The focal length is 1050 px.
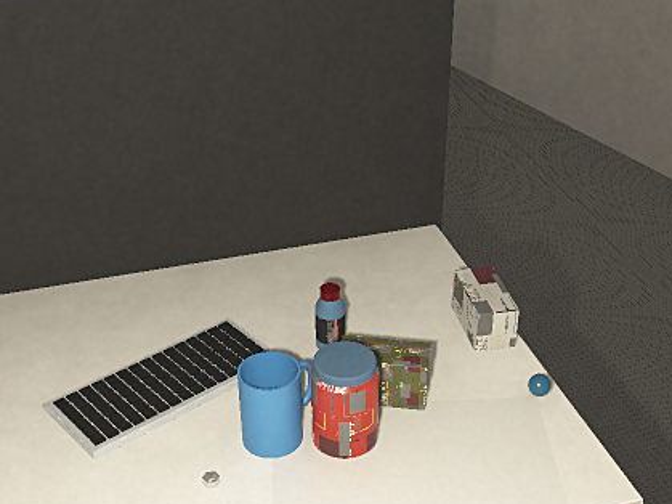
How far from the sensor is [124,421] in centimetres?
139.0

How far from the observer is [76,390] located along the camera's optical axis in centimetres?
144.9

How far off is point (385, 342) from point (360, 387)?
15.8 cm

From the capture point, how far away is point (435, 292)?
1.669 meters

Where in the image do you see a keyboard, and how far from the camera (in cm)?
[154,389], 144.5 cm

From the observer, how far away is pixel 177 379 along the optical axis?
146.7cm

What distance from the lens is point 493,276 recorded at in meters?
1.583

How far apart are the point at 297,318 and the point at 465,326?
25.9cm

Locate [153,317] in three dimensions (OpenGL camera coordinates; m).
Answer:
(-0.278, -0.100, -1.619)

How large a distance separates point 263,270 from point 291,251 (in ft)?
0.239

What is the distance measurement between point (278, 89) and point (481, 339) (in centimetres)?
49.6

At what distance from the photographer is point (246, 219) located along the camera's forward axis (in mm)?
1733

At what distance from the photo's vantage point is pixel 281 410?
131.0 cm

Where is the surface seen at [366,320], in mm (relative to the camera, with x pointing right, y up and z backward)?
(47, -105, -1607)

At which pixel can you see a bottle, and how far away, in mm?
(329, 315), 1503 mm

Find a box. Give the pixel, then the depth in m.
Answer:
(485, 308), 1.511 m

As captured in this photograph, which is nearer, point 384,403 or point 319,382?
point 319,382

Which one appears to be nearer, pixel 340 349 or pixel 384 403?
pixel 340 349

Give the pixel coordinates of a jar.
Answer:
[345, 400]

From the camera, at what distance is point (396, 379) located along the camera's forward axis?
140.4cm
